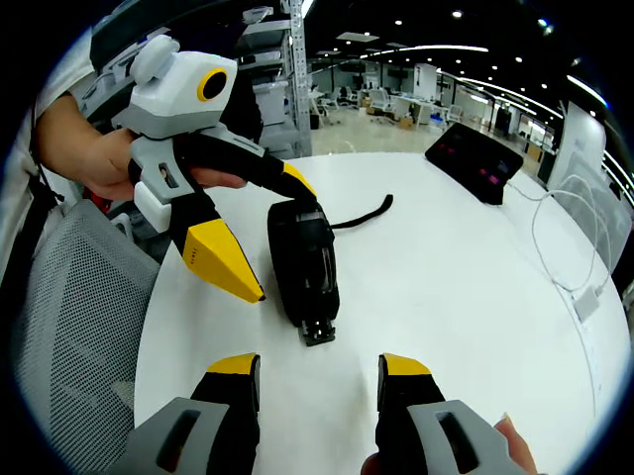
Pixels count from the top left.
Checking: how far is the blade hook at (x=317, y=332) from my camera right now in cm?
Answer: 15.4 cm
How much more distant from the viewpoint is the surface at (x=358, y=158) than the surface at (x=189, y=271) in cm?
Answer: 20.8 cm
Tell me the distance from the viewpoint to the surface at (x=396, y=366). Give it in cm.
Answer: 8.6 cm
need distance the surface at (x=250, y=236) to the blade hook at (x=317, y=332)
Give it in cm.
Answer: 16.2 cm
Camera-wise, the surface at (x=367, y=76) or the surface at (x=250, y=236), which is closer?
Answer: the surface at (x=250, y=236)
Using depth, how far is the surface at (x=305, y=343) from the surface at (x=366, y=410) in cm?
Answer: 7.4 cm
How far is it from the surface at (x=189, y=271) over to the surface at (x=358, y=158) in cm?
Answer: 39.8 cm
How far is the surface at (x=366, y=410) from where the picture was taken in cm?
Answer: 12.0 cm
